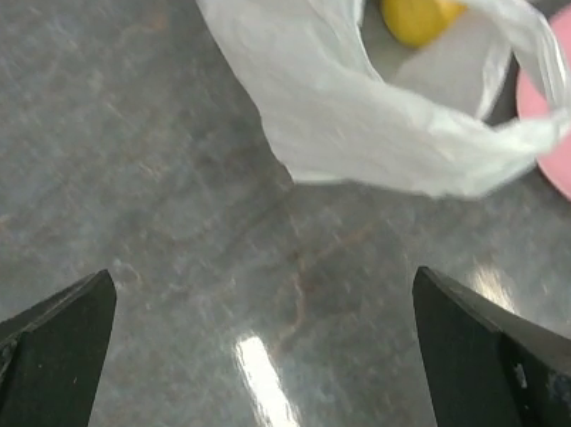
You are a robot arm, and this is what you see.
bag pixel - x=360, y=80
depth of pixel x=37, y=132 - 49.6cm
